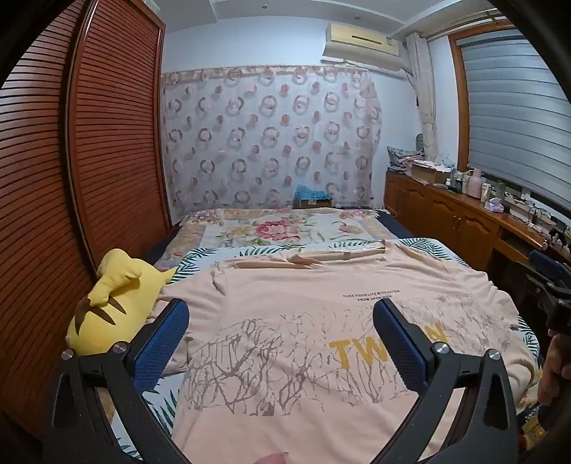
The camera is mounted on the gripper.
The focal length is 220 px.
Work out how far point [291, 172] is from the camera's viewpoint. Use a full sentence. The z-distance from the camera to point [291, 172] is 2.10 metres.
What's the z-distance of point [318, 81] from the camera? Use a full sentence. The camera is separated from point [318, 81] by 1.71 metres.
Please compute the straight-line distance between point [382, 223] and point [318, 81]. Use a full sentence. The direct distance between point [382, 223] and point [318, 81] works out to 1.50 metres.
